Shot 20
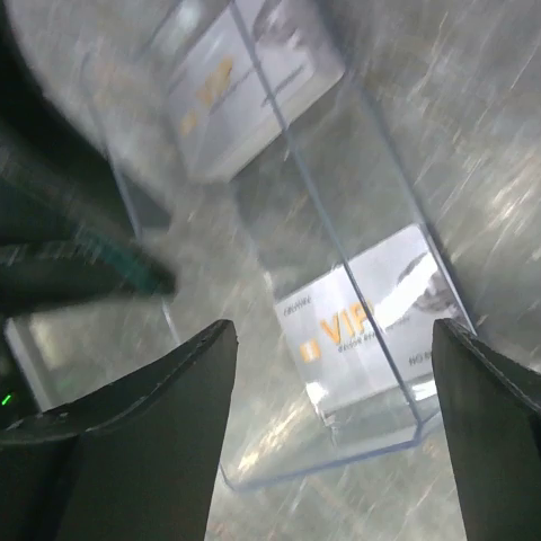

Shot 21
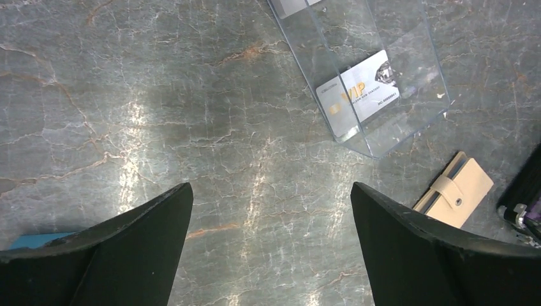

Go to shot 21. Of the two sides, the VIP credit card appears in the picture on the right.
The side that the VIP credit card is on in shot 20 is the right.
